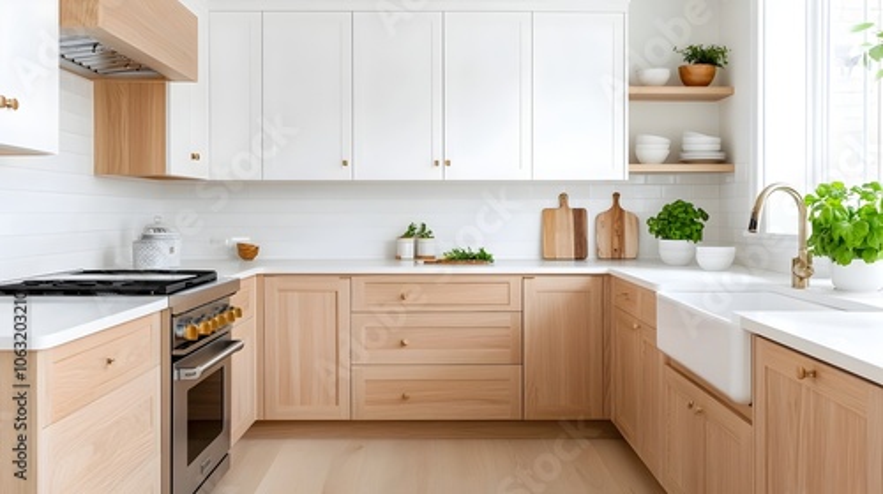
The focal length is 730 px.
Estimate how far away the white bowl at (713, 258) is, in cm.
340.4
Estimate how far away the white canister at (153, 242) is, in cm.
330.7
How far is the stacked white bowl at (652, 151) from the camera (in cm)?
393.2
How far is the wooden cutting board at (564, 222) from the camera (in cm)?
416.0
